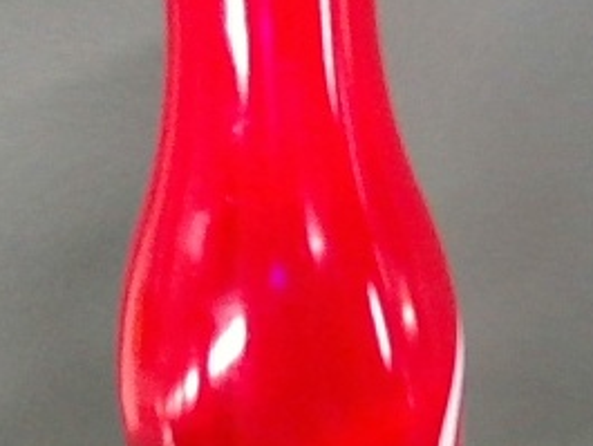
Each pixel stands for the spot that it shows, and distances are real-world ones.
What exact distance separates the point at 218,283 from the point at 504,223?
0.566 ft

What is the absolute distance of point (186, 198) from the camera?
11.4 centimetres

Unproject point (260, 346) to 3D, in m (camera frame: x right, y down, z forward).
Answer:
(-0.004, 0.016, 0.111)

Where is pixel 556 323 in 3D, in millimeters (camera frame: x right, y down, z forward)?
(85, 33, 277)

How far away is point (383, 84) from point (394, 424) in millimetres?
46

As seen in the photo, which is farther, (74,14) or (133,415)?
(74,14)

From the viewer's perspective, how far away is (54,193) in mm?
262

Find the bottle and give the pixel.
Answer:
(294, 319)

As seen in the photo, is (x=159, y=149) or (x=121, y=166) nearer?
(x=159, y=149)

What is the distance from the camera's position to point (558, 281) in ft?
0.90

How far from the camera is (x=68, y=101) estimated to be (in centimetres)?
25.5

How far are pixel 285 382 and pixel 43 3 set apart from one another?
6.84 inches

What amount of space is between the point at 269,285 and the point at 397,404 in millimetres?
24

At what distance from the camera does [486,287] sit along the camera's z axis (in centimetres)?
27.3

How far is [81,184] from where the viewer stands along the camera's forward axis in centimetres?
26.2

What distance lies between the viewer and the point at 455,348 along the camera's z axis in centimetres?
12.5

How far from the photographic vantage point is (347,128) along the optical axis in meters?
0.11
